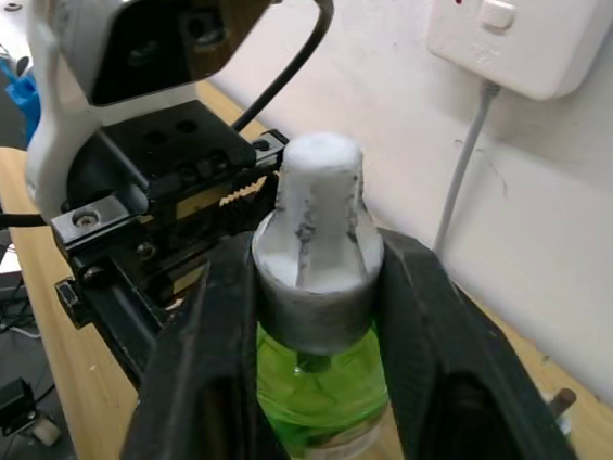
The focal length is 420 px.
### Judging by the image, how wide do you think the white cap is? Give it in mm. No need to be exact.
approx. 25 mm

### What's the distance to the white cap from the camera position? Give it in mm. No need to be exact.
approx. 74 mm

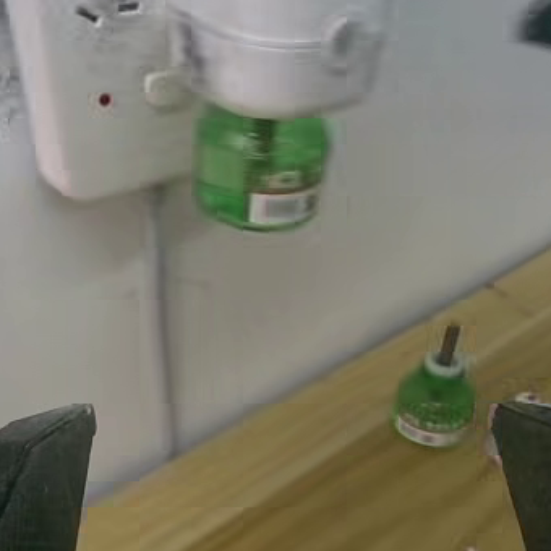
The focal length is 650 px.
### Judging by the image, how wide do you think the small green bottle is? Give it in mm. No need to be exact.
approx. 40 mm

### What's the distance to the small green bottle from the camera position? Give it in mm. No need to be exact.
approx. 353 mm

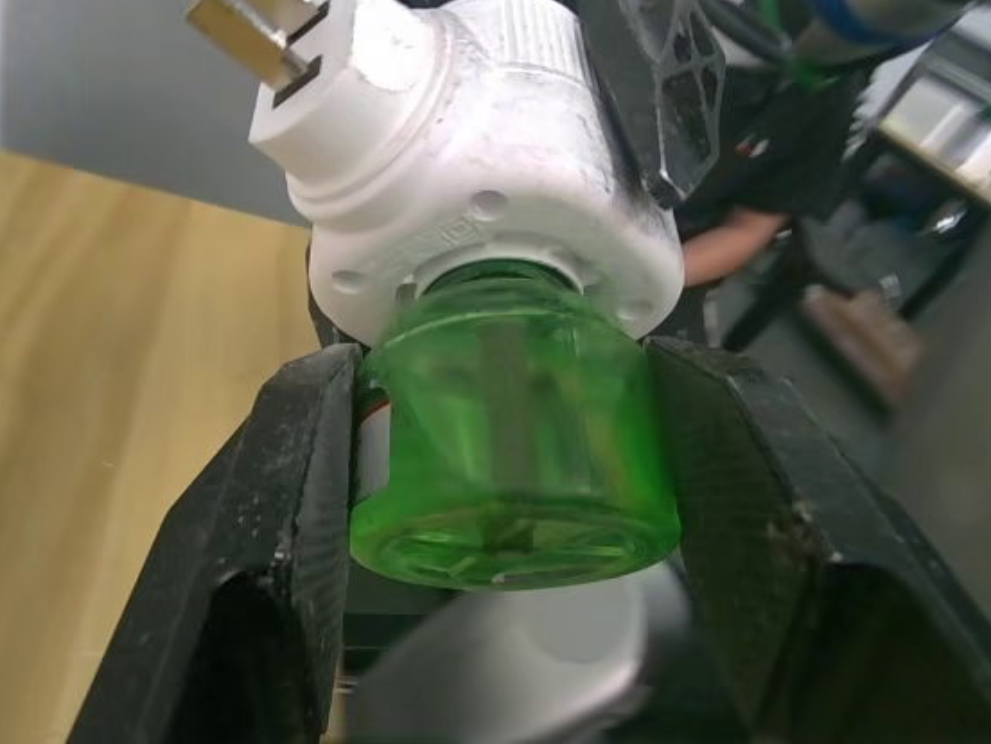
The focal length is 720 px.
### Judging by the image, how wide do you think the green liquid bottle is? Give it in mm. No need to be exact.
approx. 33 mm

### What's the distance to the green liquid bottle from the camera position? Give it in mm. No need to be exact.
approx. 75 mm

